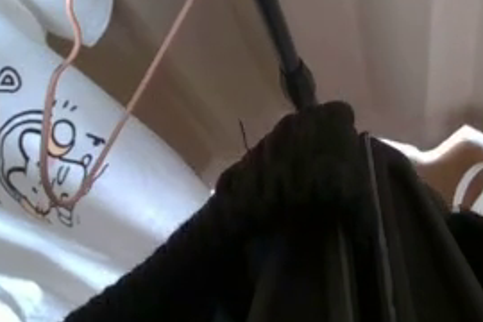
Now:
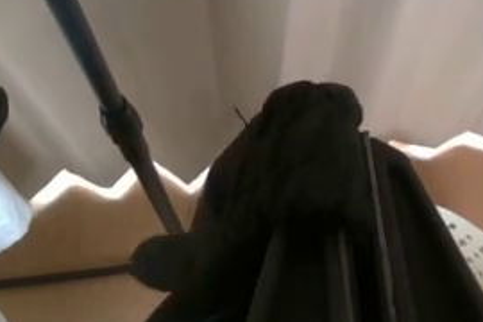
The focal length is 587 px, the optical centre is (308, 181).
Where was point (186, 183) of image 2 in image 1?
hidden
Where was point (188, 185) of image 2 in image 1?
hidden
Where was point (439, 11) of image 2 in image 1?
out of view
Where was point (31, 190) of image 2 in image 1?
[206, 188]
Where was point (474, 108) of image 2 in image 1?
out of view
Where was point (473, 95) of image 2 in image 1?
out of view
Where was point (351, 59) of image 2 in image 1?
out of view
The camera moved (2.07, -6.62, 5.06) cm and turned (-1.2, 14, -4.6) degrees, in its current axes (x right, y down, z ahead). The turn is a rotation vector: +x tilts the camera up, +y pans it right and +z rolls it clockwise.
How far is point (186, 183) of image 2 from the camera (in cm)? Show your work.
In image 1: hidden, so can't triangulate
Depth ~ 138.7 cm
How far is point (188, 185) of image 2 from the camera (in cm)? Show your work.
In image 1: hidden, so can't triangulate
Depth ~ 138.7 cm
